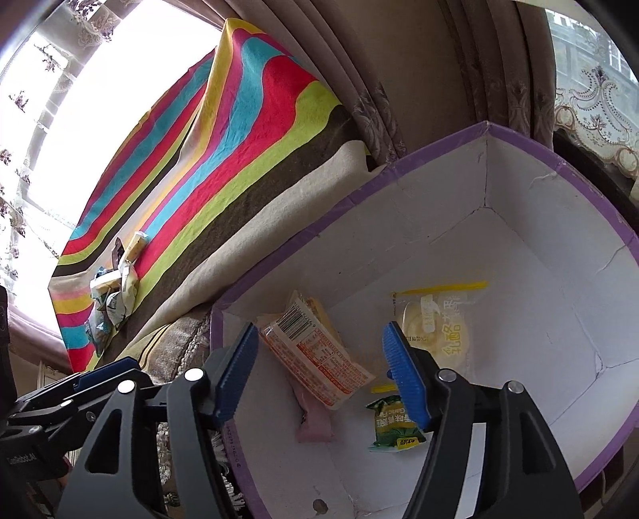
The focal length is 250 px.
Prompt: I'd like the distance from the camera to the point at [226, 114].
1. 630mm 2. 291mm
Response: 2

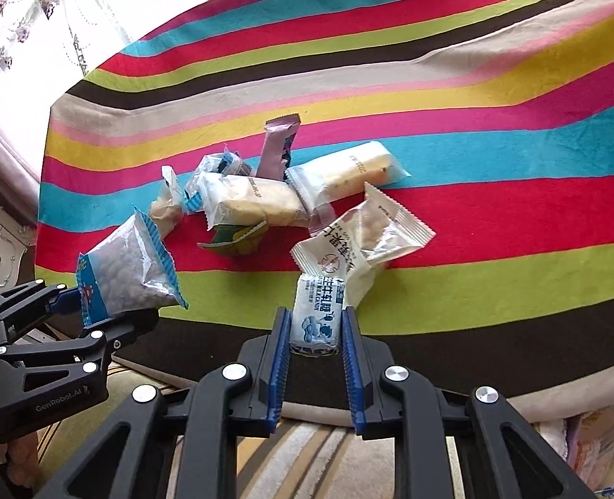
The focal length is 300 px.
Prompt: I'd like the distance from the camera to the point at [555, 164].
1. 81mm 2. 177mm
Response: 2

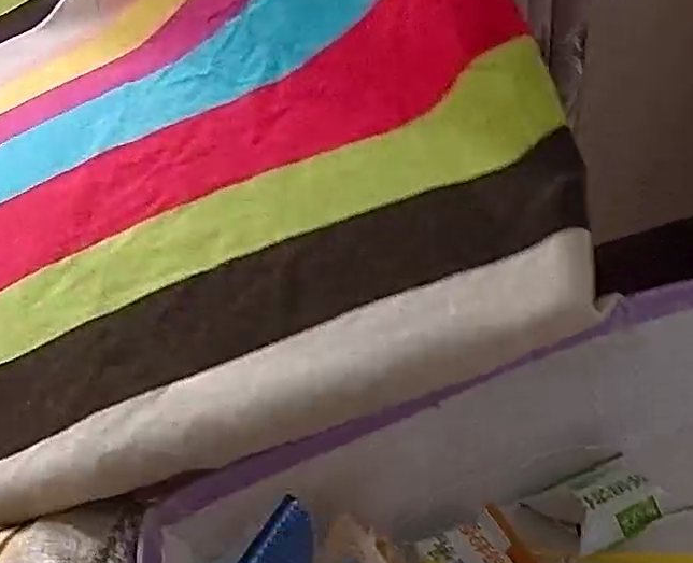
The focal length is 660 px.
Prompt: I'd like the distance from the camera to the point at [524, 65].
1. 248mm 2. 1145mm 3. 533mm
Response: 1

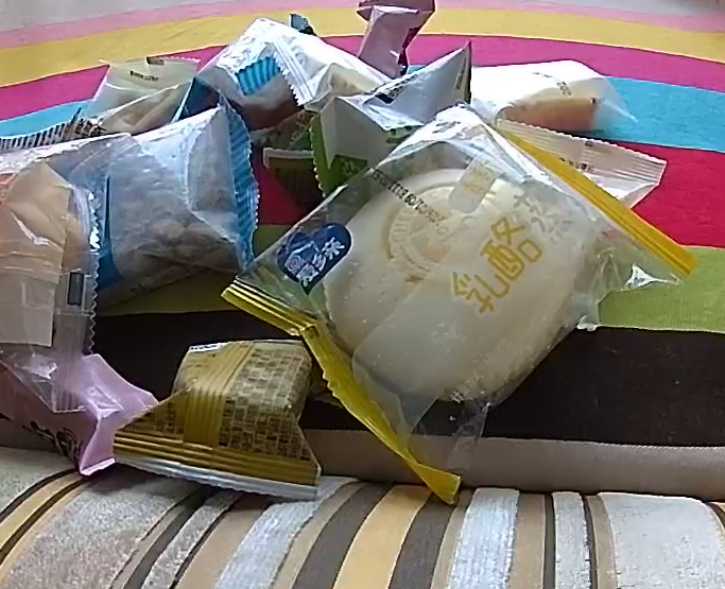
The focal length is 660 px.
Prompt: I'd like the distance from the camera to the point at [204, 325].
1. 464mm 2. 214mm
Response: 2

